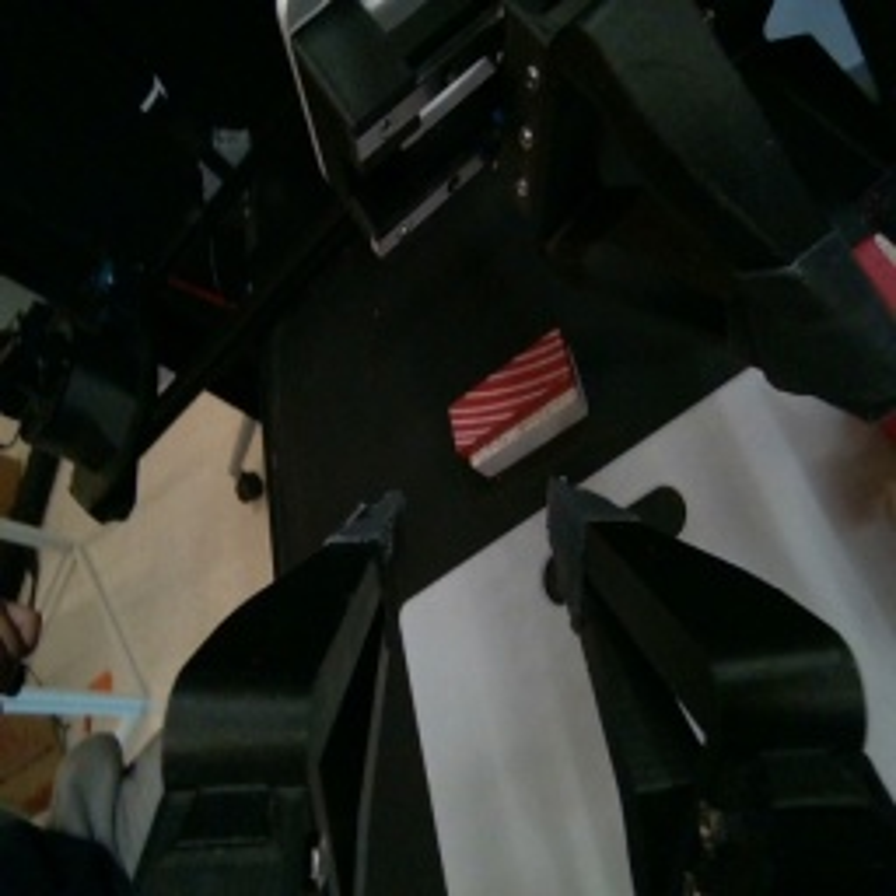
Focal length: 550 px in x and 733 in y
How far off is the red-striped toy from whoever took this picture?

roughly 31.0 centimeters

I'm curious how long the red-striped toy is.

roughly 7.6 centimeters

